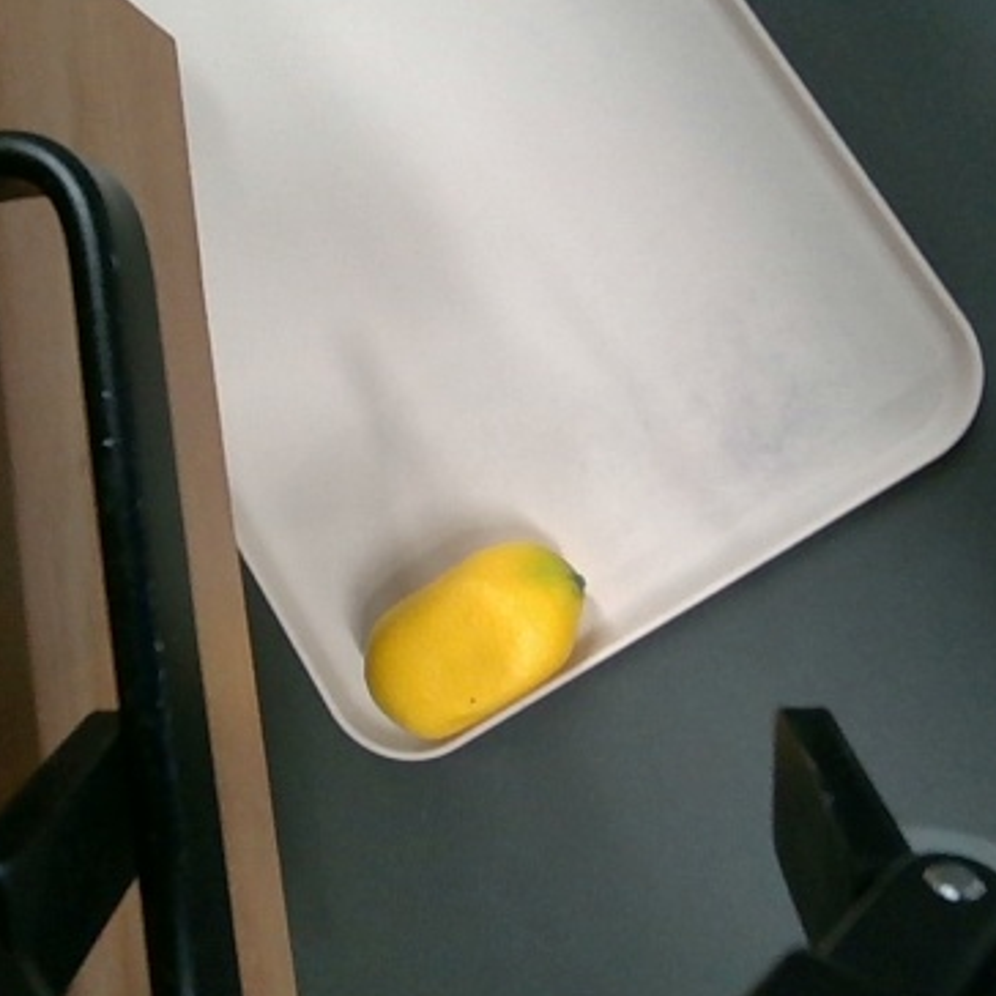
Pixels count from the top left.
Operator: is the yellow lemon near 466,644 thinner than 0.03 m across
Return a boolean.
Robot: False
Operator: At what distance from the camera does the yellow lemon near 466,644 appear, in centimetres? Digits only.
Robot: 35.4
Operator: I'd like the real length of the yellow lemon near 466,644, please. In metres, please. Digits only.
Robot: 0.081
